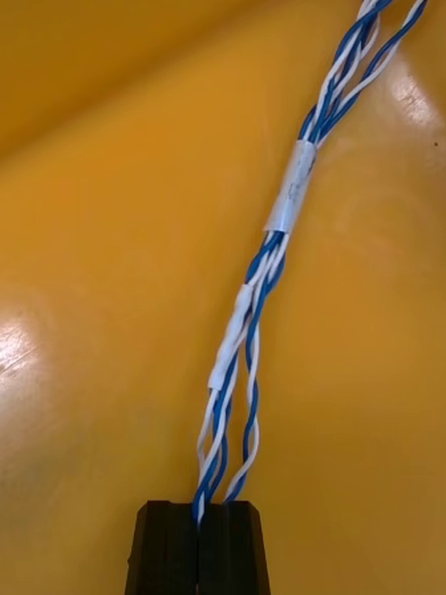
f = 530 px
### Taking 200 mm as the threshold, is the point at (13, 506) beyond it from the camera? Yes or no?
No

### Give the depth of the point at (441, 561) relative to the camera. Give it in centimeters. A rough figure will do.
I'd say 11 cm.

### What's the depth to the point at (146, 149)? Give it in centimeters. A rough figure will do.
The point at (146, 149) sits about 11 cm away.

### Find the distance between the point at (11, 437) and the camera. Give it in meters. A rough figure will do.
Depth: 0.11 m.

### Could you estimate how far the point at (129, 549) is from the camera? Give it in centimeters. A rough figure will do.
The depth is 11 cm.

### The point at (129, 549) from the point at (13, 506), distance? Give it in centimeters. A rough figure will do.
Just about 3 cm.

